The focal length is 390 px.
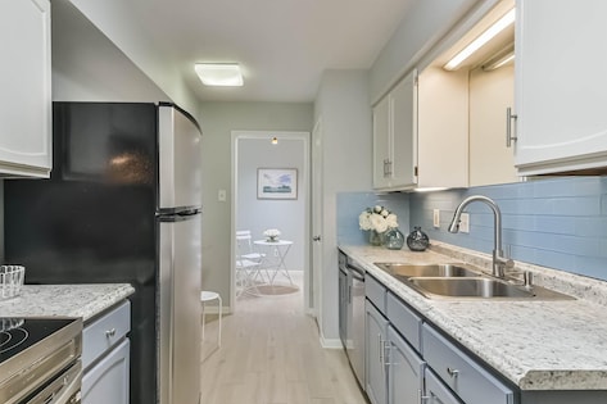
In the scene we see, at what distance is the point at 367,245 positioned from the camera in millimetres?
3385

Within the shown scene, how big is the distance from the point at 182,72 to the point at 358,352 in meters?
2.76

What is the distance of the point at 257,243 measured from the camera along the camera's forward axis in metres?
6.29

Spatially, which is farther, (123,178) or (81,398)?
(123,178)

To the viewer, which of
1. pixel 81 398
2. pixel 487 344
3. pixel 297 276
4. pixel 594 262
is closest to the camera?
pixel 487 344

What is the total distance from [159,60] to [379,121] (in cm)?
179

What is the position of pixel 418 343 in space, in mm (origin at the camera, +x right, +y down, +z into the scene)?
(432, 534, 1511)

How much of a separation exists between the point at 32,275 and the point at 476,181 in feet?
7.80

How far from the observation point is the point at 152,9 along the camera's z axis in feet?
7.85

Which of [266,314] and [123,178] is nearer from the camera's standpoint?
[123,178]

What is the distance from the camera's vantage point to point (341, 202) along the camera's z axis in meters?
3.49

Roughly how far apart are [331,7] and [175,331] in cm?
203

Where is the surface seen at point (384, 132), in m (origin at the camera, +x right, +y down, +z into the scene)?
(0.62, -0.54, 3.15)

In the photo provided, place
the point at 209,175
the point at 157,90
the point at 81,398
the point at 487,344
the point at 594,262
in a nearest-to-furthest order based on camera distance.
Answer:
the point at 487,344
the point at 81,398
the point at 594,262
the point at 157,90
the point at 209,175

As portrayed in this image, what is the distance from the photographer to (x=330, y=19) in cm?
258

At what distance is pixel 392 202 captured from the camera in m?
3.49

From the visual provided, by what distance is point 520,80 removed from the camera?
1393 millimetres

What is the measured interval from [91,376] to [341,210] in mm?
2476

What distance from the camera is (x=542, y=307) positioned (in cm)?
137

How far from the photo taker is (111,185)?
163cm

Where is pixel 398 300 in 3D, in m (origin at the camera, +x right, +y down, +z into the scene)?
(0.41, 0.43, 1.75)

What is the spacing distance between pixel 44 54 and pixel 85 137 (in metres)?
0.35

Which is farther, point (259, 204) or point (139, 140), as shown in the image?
point (259, 204)
